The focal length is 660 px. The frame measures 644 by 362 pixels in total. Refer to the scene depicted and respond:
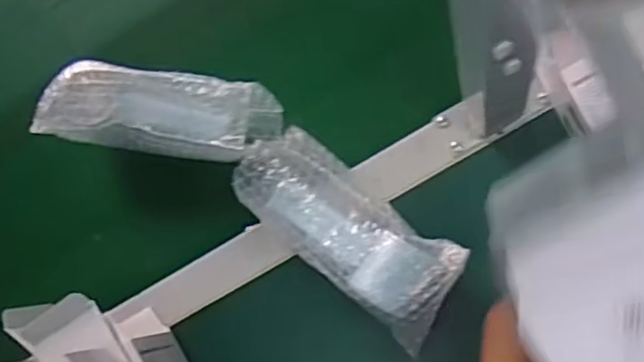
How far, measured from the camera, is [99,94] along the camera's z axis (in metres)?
0.592

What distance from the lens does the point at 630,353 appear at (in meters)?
0.213

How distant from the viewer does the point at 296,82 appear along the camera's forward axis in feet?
2.356

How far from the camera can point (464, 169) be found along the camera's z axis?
57.7 cm

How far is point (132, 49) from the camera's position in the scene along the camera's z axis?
0.740 m

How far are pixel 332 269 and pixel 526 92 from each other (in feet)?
0.730

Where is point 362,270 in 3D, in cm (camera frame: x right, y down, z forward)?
(3.4, 7.3, 52.1)

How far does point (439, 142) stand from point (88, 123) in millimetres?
303

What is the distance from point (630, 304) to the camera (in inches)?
8.33

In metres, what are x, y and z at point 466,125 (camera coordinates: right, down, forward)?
(0.127, -0.047, 0.574)

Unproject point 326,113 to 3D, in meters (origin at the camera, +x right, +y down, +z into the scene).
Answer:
(0.009, -0.068, 0.712)

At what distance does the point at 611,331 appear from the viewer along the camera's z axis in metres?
0.213

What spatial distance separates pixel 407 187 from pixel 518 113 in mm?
113

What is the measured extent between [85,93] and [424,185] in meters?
0.300

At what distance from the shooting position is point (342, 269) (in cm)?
52.4

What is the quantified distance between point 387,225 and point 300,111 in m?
0.235

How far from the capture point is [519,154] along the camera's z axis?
566mm

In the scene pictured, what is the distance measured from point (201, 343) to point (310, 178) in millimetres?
203
